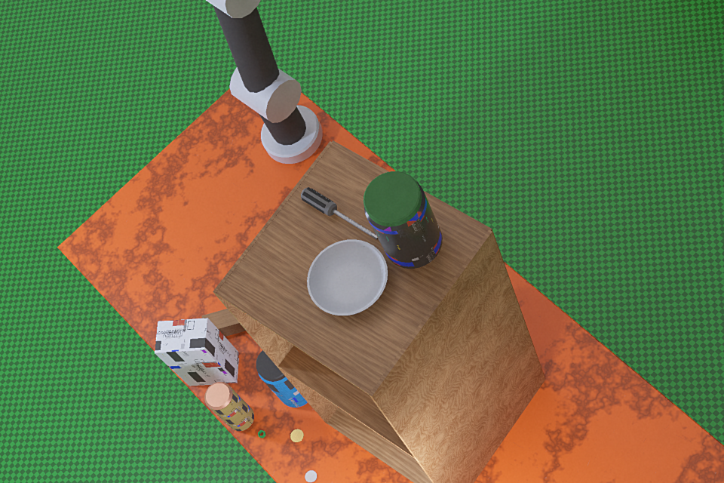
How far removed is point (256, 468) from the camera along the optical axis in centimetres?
326.9

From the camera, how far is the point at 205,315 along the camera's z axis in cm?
255.0

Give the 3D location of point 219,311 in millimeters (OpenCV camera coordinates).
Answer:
(-276, 135, 2546)

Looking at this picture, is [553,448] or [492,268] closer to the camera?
[492,268]

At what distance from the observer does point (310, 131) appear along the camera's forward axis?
2.682 metres

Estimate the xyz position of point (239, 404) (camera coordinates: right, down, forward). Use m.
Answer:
(-0.223, 0.298, 2.395)

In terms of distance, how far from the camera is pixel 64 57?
400.7 cm

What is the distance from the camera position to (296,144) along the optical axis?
8.784 feet

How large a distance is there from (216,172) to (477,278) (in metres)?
1.001

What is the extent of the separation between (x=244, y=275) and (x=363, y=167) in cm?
23.6

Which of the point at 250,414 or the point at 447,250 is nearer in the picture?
the point at 447,250

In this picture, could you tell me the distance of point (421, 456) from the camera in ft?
6.682

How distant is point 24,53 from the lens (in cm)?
405.4

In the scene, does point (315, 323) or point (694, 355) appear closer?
point (315, 323)

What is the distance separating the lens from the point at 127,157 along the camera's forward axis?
3.784 meters

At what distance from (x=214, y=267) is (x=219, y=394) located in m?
0.356

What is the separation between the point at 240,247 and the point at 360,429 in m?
0.475
